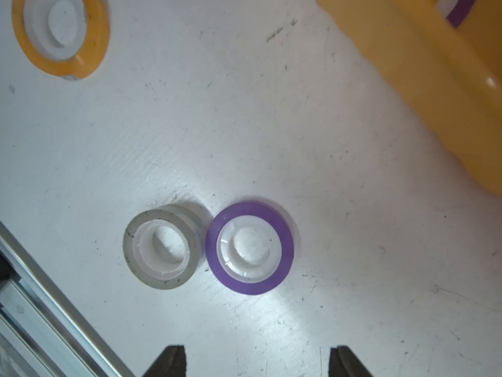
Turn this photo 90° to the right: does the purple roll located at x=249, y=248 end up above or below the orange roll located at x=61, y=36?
Below
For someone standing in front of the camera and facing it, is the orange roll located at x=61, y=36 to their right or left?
Right
